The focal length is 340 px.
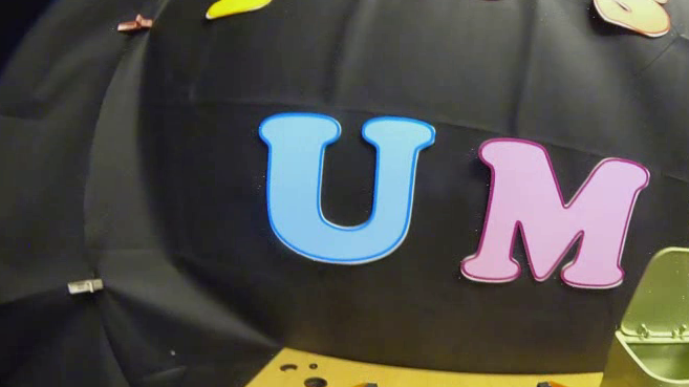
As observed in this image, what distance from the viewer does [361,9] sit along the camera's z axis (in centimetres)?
59.1

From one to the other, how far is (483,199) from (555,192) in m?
0.137

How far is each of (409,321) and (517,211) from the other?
1.129 ft

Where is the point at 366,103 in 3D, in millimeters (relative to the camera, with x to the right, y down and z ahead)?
(31, -185, 593)

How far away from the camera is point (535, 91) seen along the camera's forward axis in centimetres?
52.6

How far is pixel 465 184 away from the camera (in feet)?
1.866

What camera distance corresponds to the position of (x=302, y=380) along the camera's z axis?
0.670 meters

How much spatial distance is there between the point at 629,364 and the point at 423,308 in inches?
16.61

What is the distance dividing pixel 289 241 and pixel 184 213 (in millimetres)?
284

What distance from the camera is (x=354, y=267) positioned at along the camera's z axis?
2.138 ft

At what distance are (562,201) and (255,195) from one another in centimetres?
59.7

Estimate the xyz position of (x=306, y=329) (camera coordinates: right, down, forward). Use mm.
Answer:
(-109, 359, 747)

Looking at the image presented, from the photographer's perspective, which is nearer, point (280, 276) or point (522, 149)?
point (522, 149)

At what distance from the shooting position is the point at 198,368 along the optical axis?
29.56 inches

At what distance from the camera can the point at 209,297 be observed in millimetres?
763

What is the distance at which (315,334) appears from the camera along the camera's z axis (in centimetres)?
74.4

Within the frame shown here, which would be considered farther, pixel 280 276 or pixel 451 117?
pixel 280 276

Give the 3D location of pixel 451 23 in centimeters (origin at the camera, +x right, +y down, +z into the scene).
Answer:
(17.2, -38.3, 55.6)

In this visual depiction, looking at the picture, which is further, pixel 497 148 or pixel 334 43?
pixel 334 43

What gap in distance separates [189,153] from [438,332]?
70.4 cm

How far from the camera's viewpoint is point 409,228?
60.7 centimetres
